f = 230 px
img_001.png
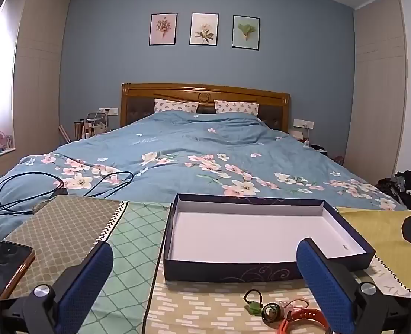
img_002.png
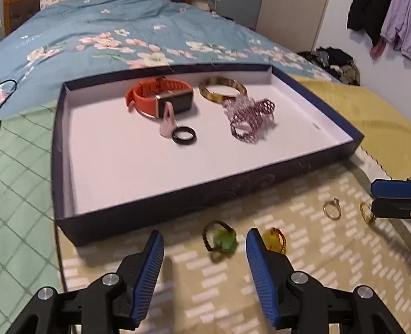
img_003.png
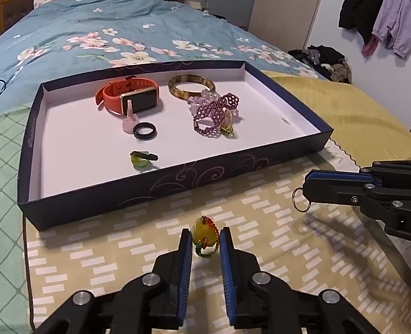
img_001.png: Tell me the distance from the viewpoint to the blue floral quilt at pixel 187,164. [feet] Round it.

About 3 ft

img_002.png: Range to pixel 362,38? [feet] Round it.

About 4 ft

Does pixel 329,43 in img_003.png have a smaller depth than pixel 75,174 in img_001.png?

No

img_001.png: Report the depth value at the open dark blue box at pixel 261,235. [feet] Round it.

About 1 ft

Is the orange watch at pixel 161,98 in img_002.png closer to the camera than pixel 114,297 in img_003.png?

No

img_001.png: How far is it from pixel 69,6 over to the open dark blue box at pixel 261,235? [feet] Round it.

About 11 ft

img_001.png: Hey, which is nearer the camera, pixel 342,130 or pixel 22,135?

Pixel 22,135

